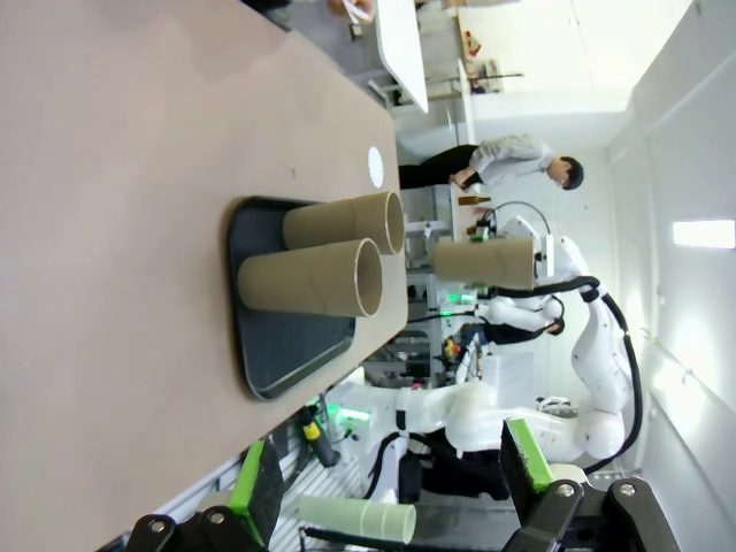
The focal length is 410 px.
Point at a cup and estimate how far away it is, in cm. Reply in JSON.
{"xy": [374, 217], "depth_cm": 51.7}
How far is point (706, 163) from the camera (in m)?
2.327
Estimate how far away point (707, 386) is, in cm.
242.5
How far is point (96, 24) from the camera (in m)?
0.251
